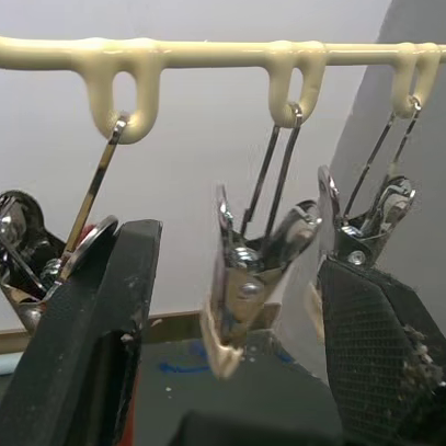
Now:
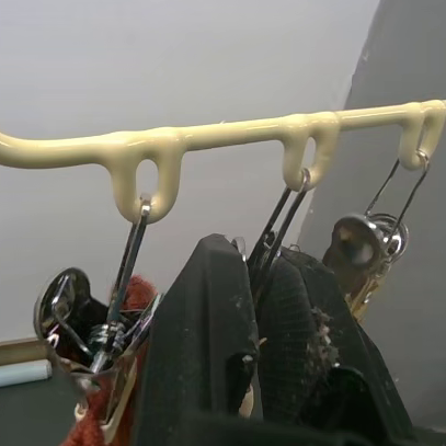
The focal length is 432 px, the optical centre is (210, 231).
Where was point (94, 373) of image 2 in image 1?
moved
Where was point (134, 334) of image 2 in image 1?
moved
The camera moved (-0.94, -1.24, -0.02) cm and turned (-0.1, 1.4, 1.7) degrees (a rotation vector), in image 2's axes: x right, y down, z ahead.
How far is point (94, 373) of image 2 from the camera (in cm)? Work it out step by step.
In image 1: it moved, so can't triangulate
Depth ≈ 9.3 cm
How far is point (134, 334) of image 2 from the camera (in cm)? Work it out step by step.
In image 1: it moved, so can't triangulate
Depth ≈ 9.6 cm
